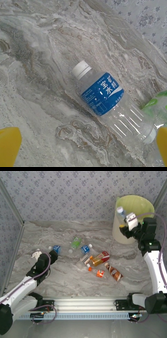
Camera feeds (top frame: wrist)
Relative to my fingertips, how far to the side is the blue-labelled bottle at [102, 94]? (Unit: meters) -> 0.021 m to the right
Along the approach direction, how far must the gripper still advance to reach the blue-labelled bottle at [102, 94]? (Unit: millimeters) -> 111 mm
